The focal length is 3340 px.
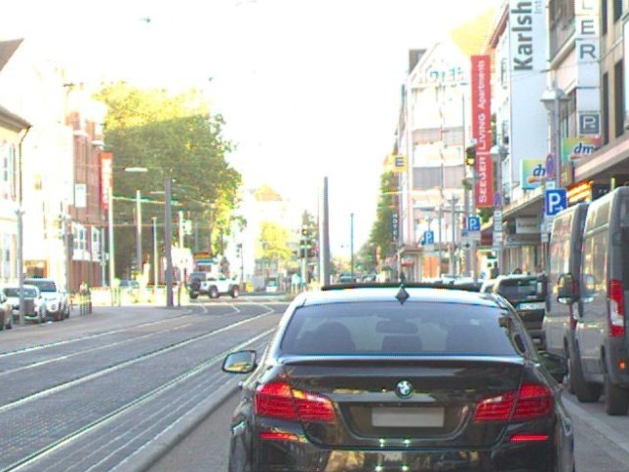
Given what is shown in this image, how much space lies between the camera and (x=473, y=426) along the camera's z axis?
16.8m

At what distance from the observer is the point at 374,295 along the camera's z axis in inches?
734

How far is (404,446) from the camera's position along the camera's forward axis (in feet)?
54.8

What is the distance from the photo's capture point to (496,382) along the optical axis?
16.9 metres

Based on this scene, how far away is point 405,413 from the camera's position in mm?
16654
